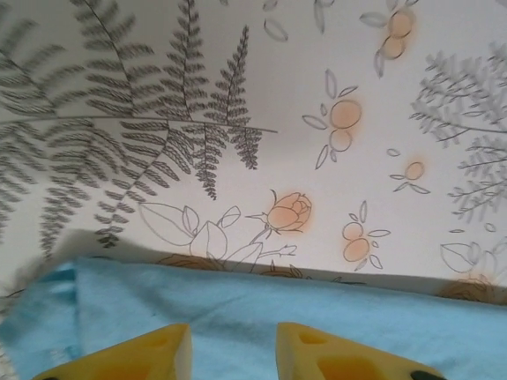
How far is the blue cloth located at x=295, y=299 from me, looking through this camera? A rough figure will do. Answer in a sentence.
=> The camera is 0.15 m from the blue cloth located at x=295, y=299.
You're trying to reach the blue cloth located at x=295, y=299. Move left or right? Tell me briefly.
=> That's right.
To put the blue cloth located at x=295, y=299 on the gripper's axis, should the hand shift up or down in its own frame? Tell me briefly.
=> The gripper should go down.
